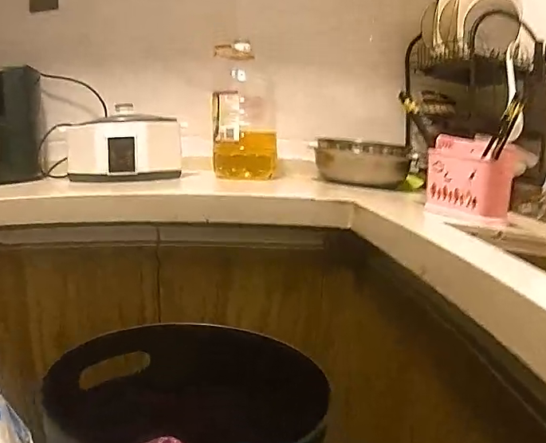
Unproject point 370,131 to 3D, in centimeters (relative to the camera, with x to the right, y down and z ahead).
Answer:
(29.6, -27.4, 144.9)

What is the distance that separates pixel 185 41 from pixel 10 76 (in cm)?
48.9

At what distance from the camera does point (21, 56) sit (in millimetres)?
1258

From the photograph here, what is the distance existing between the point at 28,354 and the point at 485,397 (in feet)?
2.64

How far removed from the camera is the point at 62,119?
1297 mm

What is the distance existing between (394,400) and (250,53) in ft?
2.81

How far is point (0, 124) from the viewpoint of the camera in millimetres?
1056

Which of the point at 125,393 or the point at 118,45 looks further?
the point at 118,45

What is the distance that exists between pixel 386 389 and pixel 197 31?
1076 mm

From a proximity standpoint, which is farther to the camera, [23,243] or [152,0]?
[152,0]

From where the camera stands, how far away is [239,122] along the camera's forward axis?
1163 mm

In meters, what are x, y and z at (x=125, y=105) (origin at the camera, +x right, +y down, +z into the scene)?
(-0.339, -0.292, 1.143)

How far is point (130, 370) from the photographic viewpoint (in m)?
0.45

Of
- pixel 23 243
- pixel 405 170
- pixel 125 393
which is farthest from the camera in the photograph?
pixel 405 170

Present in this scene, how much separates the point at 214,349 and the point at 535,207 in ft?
3.02

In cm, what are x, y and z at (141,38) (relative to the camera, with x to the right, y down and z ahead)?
(-33.8, -53.6, 131.2)

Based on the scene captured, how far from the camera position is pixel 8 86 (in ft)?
3.53

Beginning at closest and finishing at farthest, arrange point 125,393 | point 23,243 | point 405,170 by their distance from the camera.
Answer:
point 125,393, point 23,243, point 405,170

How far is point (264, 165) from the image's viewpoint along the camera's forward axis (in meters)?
1.19

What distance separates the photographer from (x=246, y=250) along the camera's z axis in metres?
0.88

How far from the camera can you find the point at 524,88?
1.05m

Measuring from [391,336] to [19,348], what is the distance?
2.243 feet

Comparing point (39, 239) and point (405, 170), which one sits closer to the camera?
point (39, 239)
